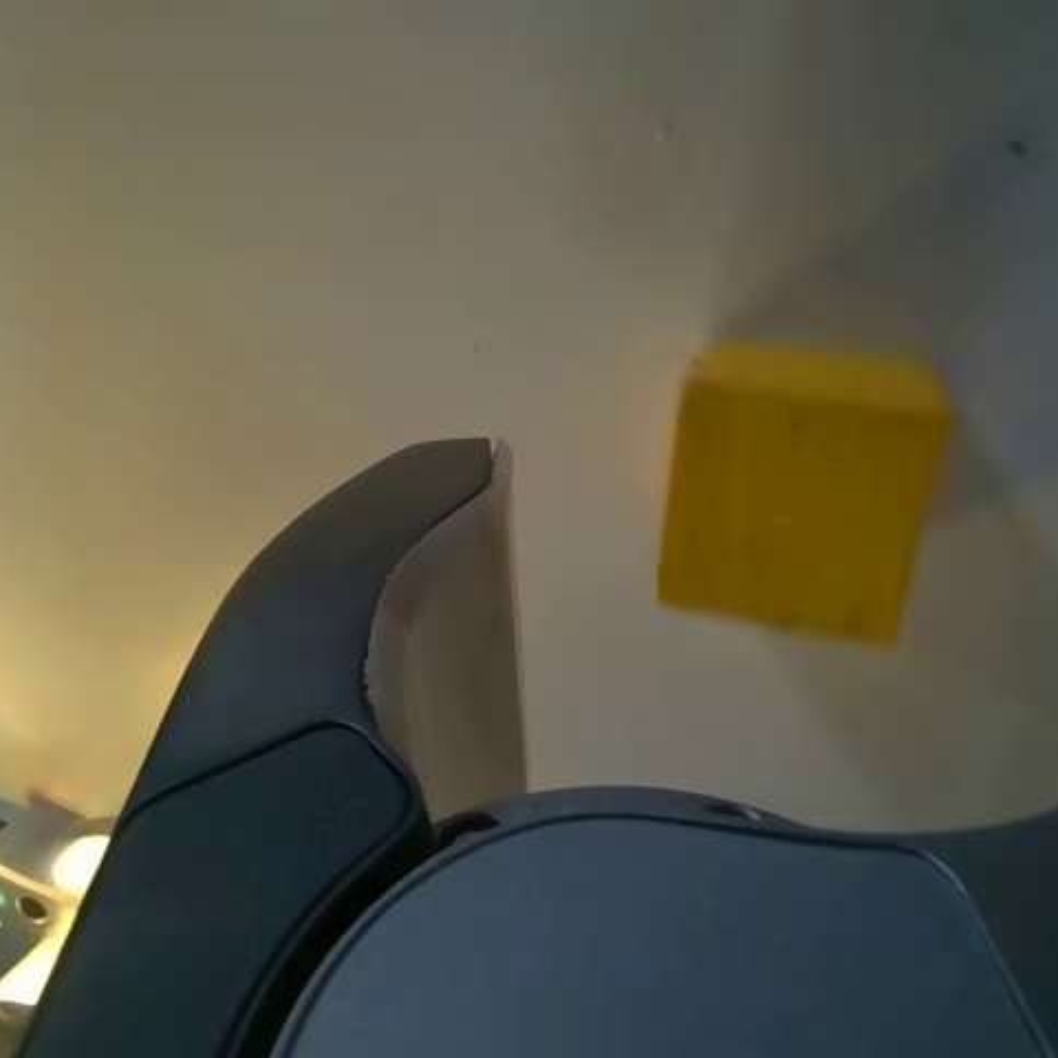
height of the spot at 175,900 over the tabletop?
137 mm
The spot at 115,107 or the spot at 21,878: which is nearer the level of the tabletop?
The spot at 115,107
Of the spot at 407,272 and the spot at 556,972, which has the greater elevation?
The spot at 556,972
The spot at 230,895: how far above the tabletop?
136 mm
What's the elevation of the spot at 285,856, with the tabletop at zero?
132 mm
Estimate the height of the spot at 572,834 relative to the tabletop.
127 mm
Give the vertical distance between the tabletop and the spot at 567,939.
135 mm
